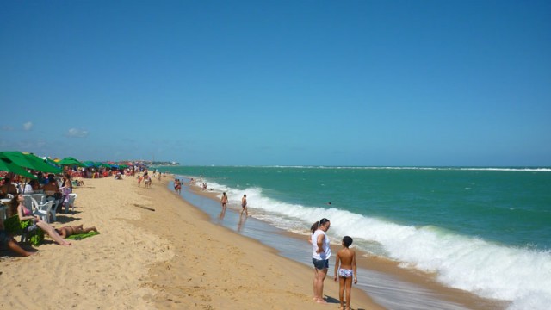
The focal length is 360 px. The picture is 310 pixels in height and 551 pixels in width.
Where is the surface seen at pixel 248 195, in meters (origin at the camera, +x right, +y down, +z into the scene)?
(-2.74, 4.04, 36.75)

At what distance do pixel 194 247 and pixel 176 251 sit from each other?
3.44 ft

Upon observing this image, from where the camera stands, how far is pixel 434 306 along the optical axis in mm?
7676

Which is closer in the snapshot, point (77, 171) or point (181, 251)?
point (181, 251)

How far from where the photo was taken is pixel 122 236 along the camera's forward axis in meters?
9.51

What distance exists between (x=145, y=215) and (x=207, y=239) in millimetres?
4414

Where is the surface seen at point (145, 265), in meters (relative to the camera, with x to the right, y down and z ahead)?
(-2.62, 2.22, 7.30)

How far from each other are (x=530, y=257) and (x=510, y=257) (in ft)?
1.56

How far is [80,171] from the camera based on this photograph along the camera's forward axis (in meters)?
45.2

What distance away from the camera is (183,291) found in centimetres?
615

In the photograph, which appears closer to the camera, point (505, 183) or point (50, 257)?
point (50, 257)

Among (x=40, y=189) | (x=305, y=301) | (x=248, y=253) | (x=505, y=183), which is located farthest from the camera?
(x=505, y=183)

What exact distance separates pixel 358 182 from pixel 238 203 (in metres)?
38.5

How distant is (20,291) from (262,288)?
3939mm

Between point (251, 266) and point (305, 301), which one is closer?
point (305, 301)

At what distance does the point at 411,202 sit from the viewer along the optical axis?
31094 mm

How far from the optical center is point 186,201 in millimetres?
29312

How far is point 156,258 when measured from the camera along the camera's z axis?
26.1ft

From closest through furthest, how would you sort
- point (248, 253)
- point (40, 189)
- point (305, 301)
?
1. point (305, 301)
2. point (248, 253)
3. point (40, 189)

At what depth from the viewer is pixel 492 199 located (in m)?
33.9

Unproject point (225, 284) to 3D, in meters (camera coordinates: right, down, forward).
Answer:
(-0.97, 2.48, 6.98)

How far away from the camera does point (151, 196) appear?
26.9 metres

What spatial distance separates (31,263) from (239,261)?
4.48 meters
